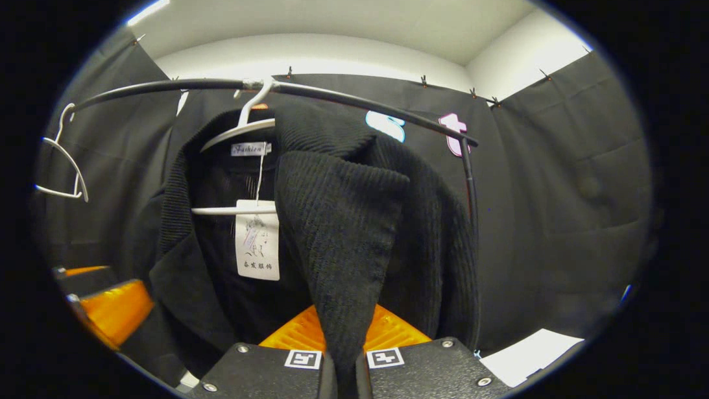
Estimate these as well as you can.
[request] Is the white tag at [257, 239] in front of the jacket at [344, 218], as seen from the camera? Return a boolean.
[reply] False
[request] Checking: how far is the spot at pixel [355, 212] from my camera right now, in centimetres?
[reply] 12.2cm
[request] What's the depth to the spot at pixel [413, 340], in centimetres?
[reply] 7.7cm
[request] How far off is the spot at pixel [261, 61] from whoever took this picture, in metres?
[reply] 1.048m
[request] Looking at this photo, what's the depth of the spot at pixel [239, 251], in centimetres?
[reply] 20.5cm
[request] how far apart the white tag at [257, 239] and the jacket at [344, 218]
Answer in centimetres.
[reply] 13.4cm
